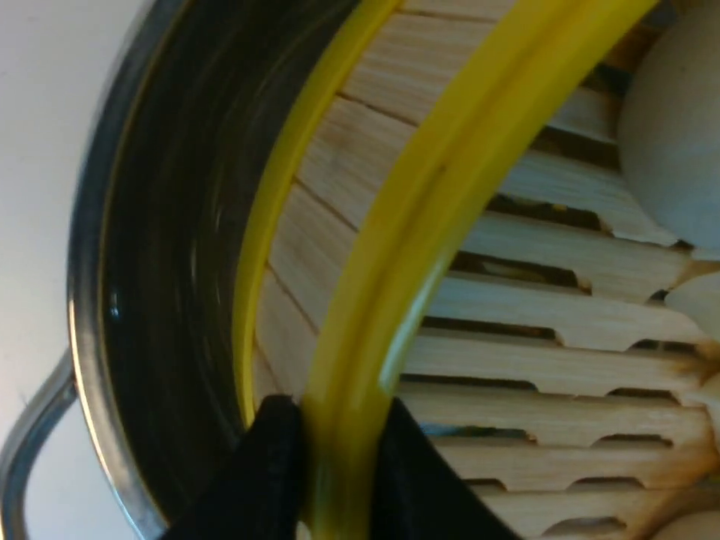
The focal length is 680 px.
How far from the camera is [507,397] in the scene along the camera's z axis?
0.506ft

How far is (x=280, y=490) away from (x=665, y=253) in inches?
4.23

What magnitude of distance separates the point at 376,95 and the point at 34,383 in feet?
0.552

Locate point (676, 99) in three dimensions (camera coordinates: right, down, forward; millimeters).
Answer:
(55, -30, 122)

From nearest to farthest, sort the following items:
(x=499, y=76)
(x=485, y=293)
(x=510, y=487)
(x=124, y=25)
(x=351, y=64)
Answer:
(x=499, y=76) < (x=351, y=64) < (x=485, y=293) < (x=510, y=487) < (x=124, y=25)

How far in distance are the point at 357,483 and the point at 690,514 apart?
13.2 centimetres

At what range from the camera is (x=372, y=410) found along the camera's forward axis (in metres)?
0.091

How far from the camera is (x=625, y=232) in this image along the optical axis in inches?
5.79

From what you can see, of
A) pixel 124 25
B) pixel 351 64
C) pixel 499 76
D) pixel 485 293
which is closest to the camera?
pixel 499 76

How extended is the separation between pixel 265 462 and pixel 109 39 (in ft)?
0.526

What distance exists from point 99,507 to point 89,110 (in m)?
0.136

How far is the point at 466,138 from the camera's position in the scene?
8.1 centimetres

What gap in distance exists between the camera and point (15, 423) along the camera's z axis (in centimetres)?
21.9

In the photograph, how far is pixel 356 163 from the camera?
0.348ft

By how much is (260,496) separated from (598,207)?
9.4 cm

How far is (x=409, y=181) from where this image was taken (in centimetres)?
8.5

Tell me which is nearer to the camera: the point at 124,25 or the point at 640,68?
the point at 640,68

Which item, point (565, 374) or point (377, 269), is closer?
point (377, 269)

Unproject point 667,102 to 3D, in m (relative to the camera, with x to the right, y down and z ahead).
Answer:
(0.054, -0.030, 0.124)

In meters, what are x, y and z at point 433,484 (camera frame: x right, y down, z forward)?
(0.009, 0.027, 0.086)

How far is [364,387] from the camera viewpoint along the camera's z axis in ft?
0.295

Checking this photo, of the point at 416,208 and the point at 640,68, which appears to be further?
the point at 640,68

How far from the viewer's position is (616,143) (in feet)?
0.450
